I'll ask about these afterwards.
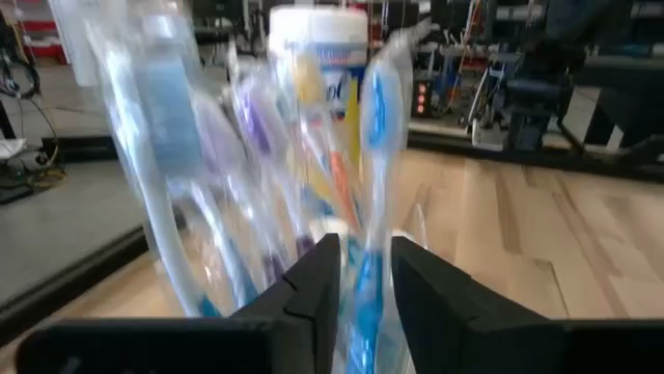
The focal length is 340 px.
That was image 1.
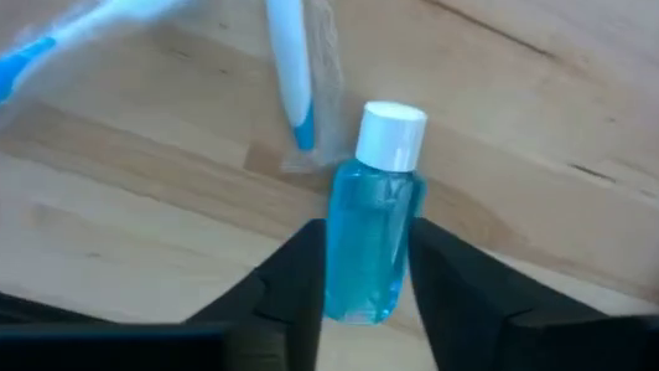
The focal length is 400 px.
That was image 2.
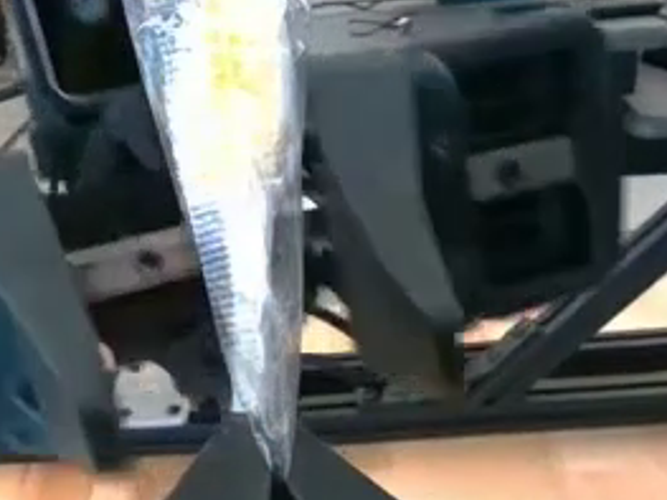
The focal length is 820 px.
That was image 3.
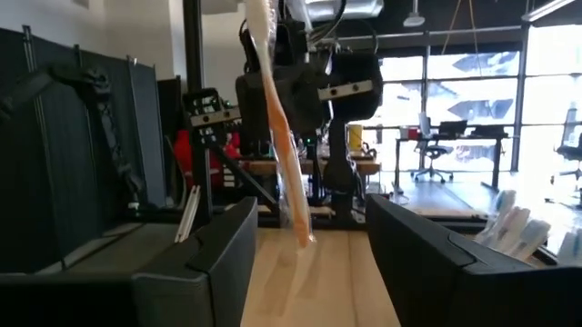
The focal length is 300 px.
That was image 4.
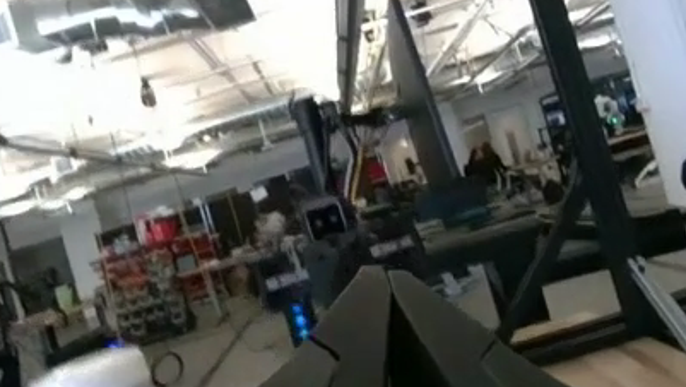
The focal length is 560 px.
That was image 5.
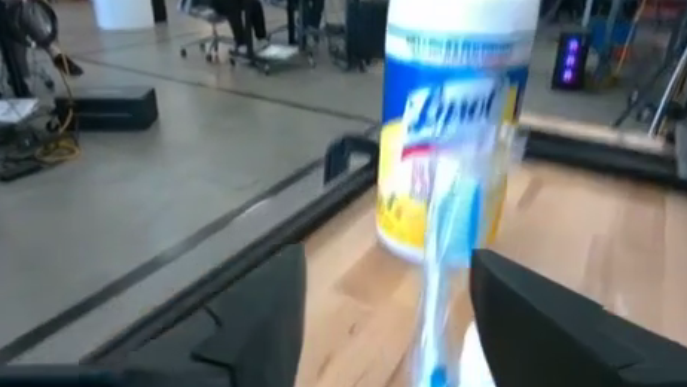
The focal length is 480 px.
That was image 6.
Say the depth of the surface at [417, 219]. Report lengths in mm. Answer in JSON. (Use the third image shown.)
{"result_mm": 132}
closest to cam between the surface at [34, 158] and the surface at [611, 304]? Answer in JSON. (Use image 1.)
{"result": "surface at [611, 304]"}
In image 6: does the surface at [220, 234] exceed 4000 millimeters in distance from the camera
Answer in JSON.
{"result": false}
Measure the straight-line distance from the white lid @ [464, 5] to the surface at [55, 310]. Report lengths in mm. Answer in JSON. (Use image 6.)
{"result_mm": 1774}
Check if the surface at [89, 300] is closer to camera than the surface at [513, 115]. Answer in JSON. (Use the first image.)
{"result": true}
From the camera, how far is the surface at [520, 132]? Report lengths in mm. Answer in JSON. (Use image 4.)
{"result_mm": 3812}
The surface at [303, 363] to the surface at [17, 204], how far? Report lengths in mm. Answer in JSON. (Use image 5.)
{"result_mm": 5196}
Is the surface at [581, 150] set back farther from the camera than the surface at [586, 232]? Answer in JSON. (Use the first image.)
{"result": true}
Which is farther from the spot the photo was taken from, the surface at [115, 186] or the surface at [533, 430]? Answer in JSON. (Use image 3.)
{"result": "surface at [533, 430]"}
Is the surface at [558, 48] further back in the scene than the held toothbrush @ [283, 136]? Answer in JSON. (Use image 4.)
{"result": true}
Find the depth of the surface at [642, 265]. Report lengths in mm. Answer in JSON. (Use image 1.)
{"result_mm": 315}
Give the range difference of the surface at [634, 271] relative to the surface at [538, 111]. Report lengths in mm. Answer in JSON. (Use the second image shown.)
{"result_mm": 33}
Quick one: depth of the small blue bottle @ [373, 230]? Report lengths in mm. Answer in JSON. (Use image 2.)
{"result_mm": 144}
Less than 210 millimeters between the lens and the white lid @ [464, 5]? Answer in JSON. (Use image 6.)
{"result": false}
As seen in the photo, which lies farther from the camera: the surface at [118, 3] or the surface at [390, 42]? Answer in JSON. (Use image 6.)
{"result": "surface at [118, 3]"}
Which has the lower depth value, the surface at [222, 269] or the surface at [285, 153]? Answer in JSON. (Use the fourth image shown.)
{"result": "surface at [222, 269]"}
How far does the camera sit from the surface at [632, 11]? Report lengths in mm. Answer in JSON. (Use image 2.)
{"result_mm": 143}
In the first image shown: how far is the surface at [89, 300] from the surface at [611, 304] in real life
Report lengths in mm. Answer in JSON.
{"result_mm": 414}
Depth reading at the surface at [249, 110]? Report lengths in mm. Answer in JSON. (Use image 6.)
{"result_mm": 3496}
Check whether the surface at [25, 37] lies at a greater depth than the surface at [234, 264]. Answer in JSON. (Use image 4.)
{"result": true}
